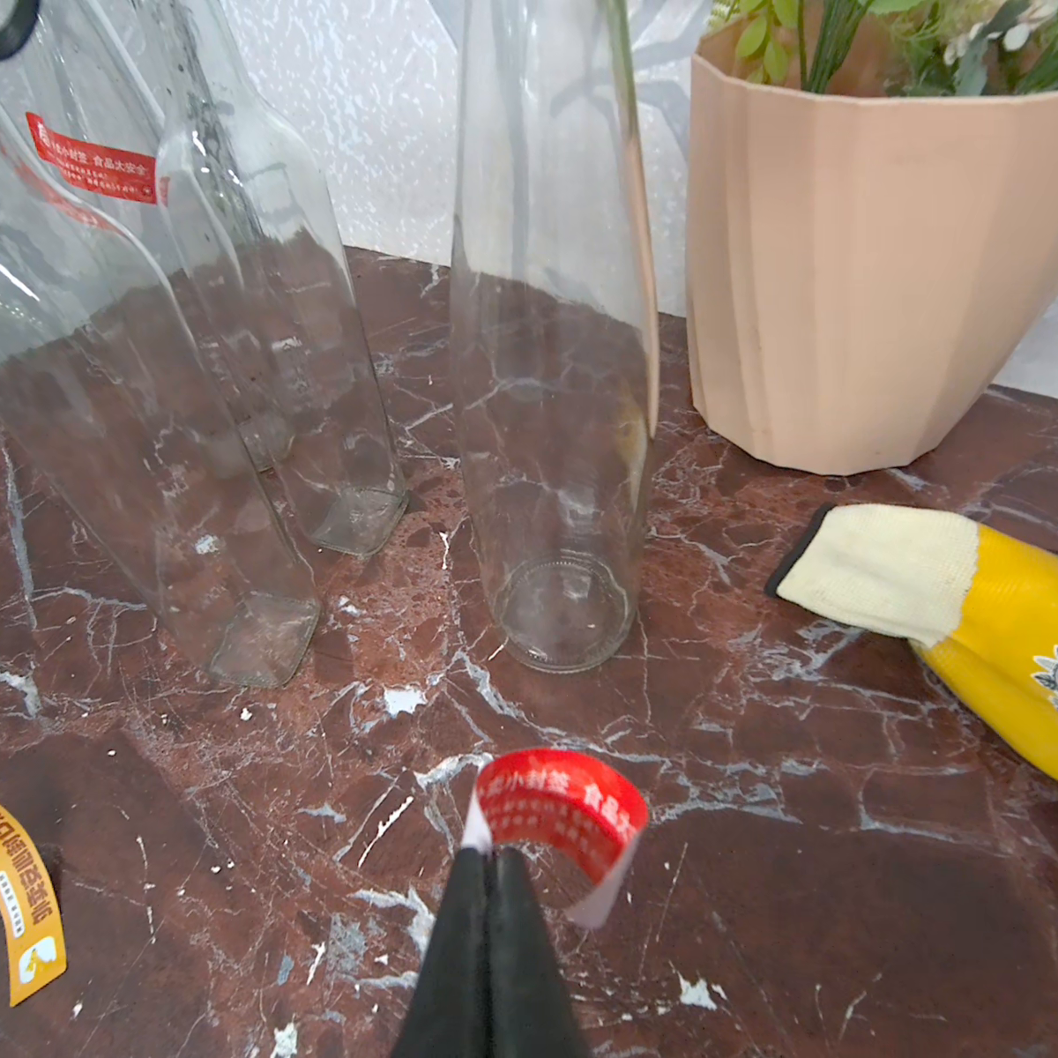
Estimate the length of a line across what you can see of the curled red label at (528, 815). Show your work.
Physical size ~ 3.1 cm
Opposite edges: (473, 790), (630, 861)
Size in pixels = sqrt((630 - 473)**2 + (861 - 790)**2) = 172 px
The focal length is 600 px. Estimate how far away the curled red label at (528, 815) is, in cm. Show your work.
Depth = focal length * physical size / size in pixels = 600 * 3.1 / 172 = 10.8 cm
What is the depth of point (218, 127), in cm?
21.5
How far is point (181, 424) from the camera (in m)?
0.217
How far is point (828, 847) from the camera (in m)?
0.228
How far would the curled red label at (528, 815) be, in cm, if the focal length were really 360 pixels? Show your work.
Depth = focal length * physical size / size in pixels = 360 * 3.1 / 172 = 6.5 cm
